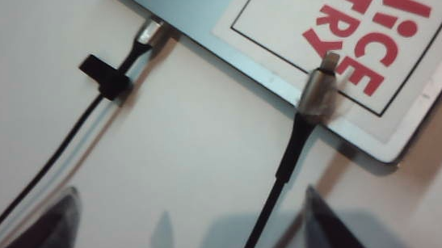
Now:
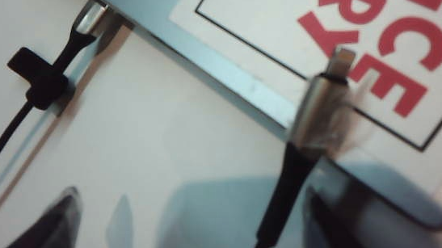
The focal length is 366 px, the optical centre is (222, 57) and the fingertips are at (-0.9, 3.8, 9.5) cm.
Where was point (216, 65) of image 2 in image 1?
[245, 65]
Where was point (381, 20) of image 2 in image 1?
[357, 34]
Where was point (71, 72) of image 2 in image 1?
[131, 73]
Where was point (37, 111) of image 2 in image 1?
[105, 101]
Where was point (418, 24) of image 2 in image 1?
[380, 37]
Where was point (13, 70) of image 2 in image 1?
[83, 72]
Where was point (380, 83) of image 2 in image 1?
[355, 75]
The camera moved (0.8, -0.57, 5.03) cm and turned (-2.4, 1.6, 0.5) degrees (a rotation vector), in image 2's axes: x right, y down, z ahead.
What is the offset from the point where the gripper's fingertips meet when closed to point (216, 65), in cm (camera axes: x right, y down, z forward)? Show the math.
Same point in image 1: (245, 65)
Lens distortion: small
With the camera's turn undone = (245, 65) rotated by (2.4, -1.6, -0.5) degrees = (235, 50)
Parallax in x = 235 - 216 = 19 px
Pixels from centre = 235 - 222 = 13 px
Depth = (focal length · move right - pixels from centre · move ahead) / parallax = (366 · 0.8 - 13 · 5.03) / 19 = (292.8 - 65.39) / 19 = 227.41 / 19 = 12.0 cm
Right of the camera = (x - centre x) · depth / focal length = (216 - 222) · 12.0 / 366 = -0.2 cm
Down from the camera = (y - centre y) · depth / focal length = (65 - 57) · 12.0 / 366 = 0.3 cm
Offset = (right, down, depth) - fingertips = (-0.2, 0.3, 12.0) - (-0.9, 3.8, 9.5) = (0.7, -3.5, 2.5) cm
Between the fingers? no
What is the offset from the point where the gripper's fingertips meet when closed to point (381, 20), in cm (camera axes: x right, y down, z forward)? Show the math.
Same point in image 1: (357, 34)
Lens distortion: small
With the camera's turn undone = (357, 34) rotated by (2.4, -1.6, -0.5) degrees = (346, 18)
Parallax in x = 346 - 381 = -35 px
Pixels from centre = 346 - 222 = 124 px
Depth = (focal length · move right - pixels from centre · move ahead) / parallax = (366 · 0.8 - 124 · 5.03) / (-35) = (292.8 - 623.72) / (-35) = -330.92 / (-35) = 9.5 cm
Right of the camera = (x - centre x) · depth / focal length = (381 - 222) · 9.5 / 366 = 4.1 cm
Down from the camera = (y - centre y) · depth / focal length = (20 - 57) · 9.5 / 366 = -1.0 cm
Offset = (right, down, depth) - fingertips = (4.1, -1.0, 9.5) - (-0.9, 3.8, 9.5) = (5.0, -4.8, 0.0) cm
Between the fingers? no
